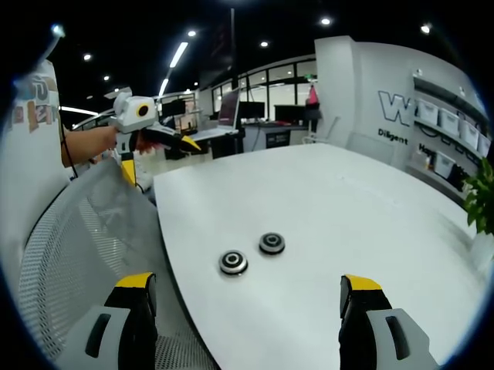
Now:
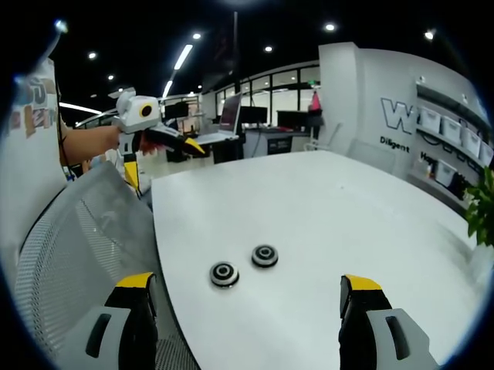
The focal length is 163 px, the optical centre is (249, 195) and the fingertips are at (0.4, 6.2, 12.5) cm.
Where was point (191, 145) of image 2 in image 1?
[187, 143]
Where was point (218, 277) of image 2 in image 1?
[228, 265]
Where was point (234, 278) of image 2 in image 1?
[243, 266]
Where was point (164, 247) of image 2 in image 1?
[171, 240]
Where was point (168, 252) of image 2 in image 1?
[174, 244]
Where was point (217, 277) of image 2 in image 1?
[226, 266]
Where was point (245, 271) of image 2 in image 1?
[253, 259]
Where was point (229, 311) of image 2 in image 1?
[238, 300]
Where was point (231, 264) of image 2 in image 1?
[239, 252]
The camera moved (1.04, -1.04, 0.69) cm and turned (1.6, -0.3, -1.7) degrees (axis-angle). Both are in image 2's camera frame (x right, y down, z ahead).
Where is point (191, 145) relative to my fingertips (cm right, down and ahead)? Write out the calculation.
Same point in image 1: (187, 143)
Lens distortion: small
Corrected for the turn = (187, 143) rotated by (-1.6, 0.3, 1.7) degrees = (190, 146)
Disparity in x = 190 - 191 = -1 px, too small to triangulate
Depth by eye ~ 28.3 cm
Right of the camera ~ -10.9 cm
Down from the camera ~ -9.4 cm
Offset = (right, down, depth) - fingertips = (-10.9, -9.4, 28.3) - (0.4, 6.2, 12.5) = (-11.3, -15.6, 15.8) cm
Between the fingers? no
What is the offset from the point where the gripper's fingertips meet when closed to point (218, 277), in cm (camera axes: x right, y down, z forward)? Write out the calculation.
Same point in image 1: (228, 265)
Lens distortion: small
Corrected for the turn = (228, 265) rotated by (-1.6, 0.3, 1.7) degrees = (226, 270)
Disparity in x = 226 - 218 = 8 px, too small to triangulate
Depth by eye ~ 20.7 cm
Right of the camera ~ -4.3 cm
Down from the camera ~ 11.7 cm
Offset = (right, down, depth) - fingertips = (-4.3, 11.7, 20.7) - (0.4, 6.2, 12.5) = (-4.7, 5.5, 8.2) cm
Between the fingers? no
